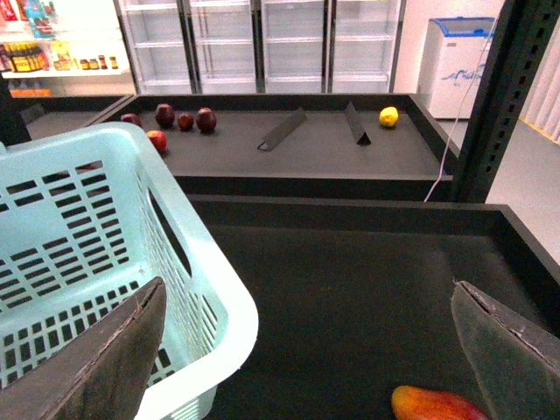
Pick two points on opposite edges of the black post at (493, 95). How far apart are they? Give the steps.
Physical size ≈ 8.3 cm
Edges: (478, 89), (521, 106)
Apparent size = sqrt((521 - 478)^2 + (106 - 89)^2) = 46 px
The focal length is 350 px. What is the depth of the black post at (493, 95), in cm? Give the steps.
Distance = focal length * physical size / apparent size = 350 * 8.3 / 46 = 63.2 cm
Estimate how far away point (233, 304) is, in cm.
20.3
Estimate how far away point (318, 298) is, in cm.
62.3
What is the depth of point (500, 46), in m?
0.617
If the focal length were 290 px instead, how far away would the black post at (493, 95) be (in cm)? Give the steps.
Distance = focal length * physical size / apparent size = 290 * 8.3 / 46 = 52.3 cm
